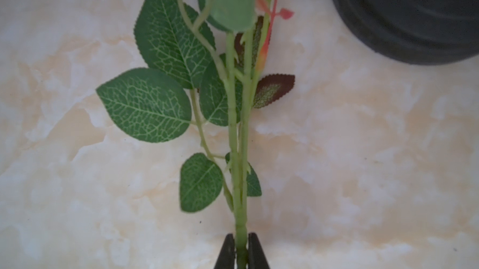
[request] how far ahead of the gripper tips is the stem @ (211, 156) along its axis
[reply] ~32 millimetres
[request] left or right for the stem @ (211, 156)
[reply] left
